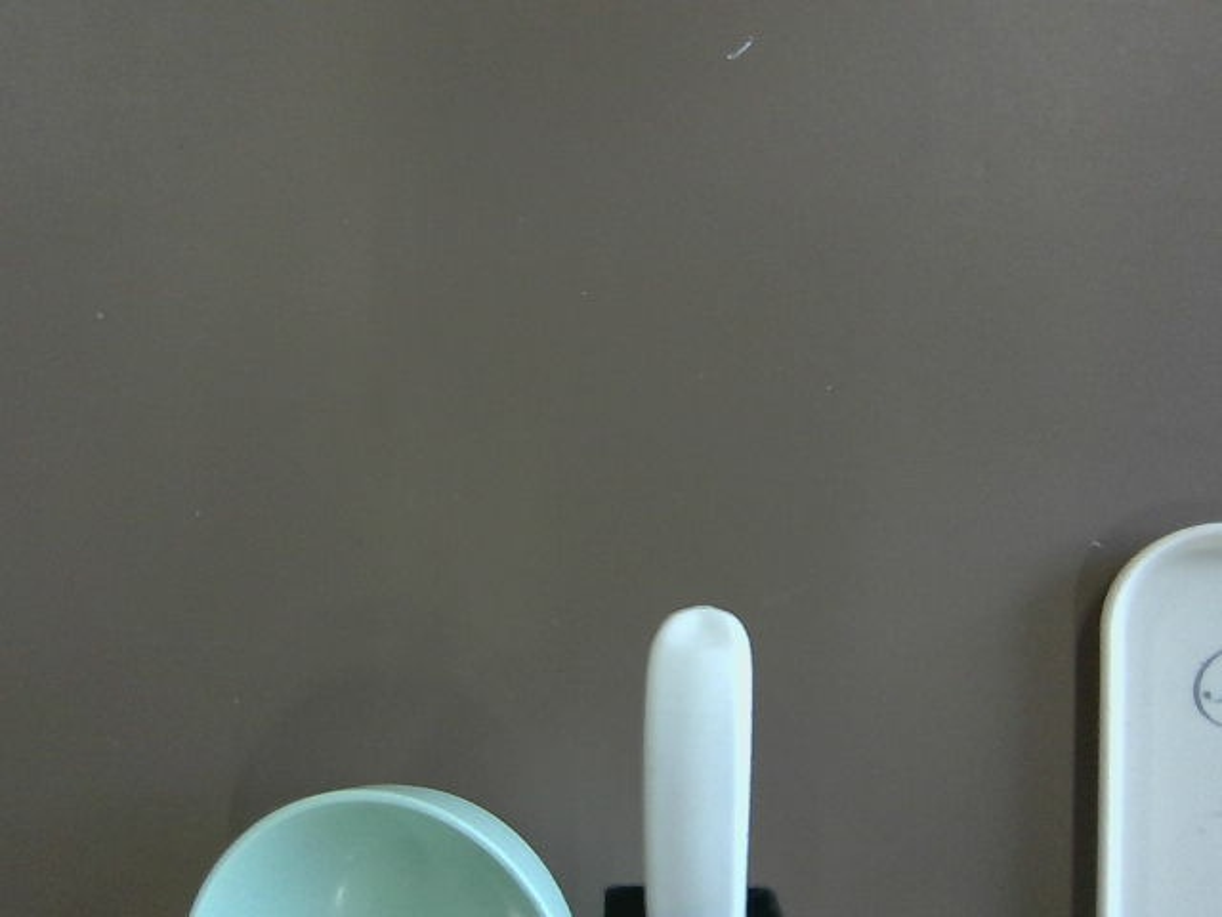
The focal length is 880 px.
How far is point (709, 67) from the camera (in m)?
0.32
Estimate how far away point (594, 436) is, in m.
0.32
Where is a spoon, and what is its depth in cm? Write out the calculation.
Pixel: (701, 767)
Edge pixels: (644, 761), (751, 761)
Size in pixels = 751 - 644 = 107 px
Real size ~ 1.8 cm
Distance = focal length * real size / size in pixels = 880 * 1.8 / 107 = 14.8 cm
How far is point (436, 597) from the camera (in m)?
0.33
